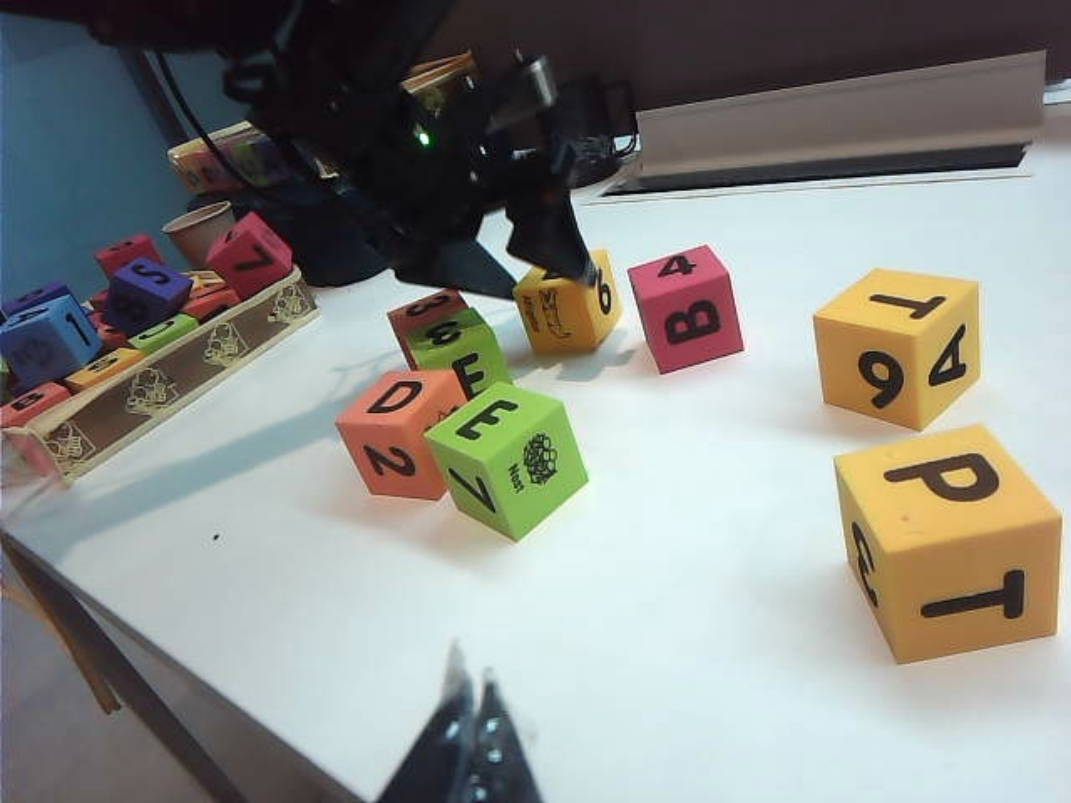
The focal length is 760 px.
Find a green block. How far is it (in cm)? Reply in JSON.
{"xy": [507, 455], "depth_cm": 34.4}
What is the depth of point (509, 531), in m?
0.36
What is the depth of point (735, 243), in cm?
58.2
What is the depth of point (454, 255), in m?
0.48
